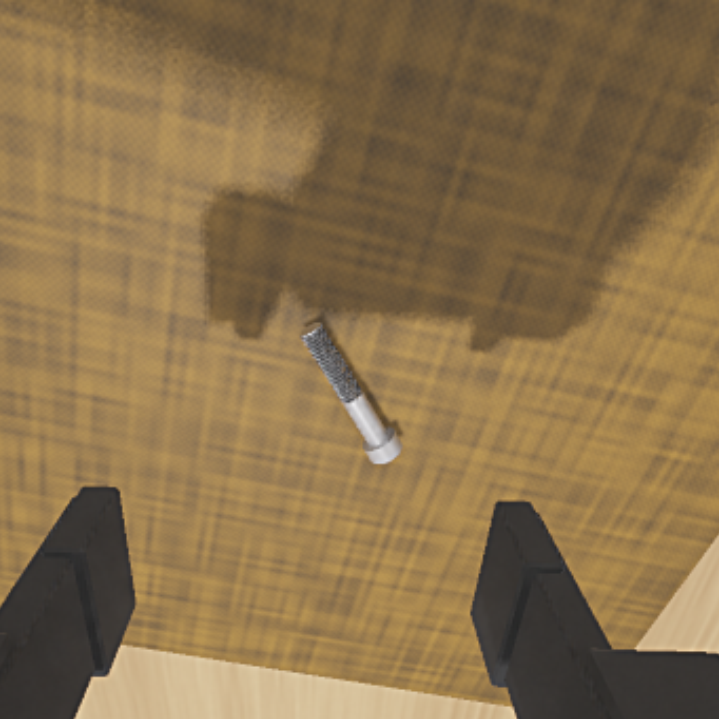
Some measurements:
For this frame, decide whether the end effector is aligned with the bolt at pixel (x=353, y=397) to within 0.035 m. Answer in JSON.
Answer: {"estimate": true}
The spot at (x=87, y=117) is the target. How far do I shift sideways and vertically to align? Measure in meters. Answer in JSON. Use signs: + is left and up.
Answer: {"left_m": 0.061, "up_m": 0.069}
Left or right: where is the spot at (x=389, y=426) relative to the jaws? Answer in JSON.
Answer: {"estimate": "right"}
By how much should the gripper move forward to bring its tips level with the bolt at pixel (x=353, y=397)? Measure in meters. Answer in JSON.
Answer: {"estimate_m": 0.086}
